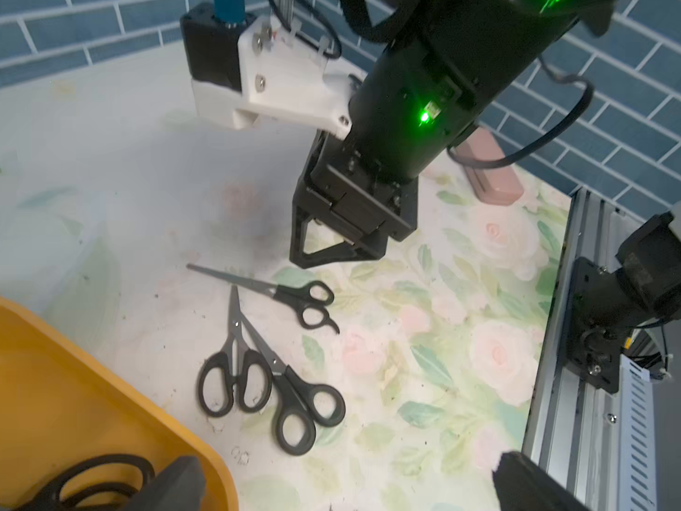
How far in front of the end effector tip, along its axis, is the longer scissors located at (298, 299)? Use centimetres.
Still 21.9 centimetres.
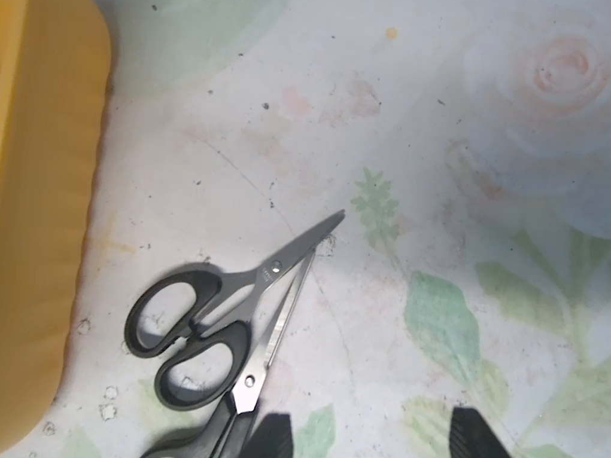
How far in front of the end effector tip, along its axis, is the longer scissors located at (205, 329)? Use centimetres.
Still 8.9 centimetres.
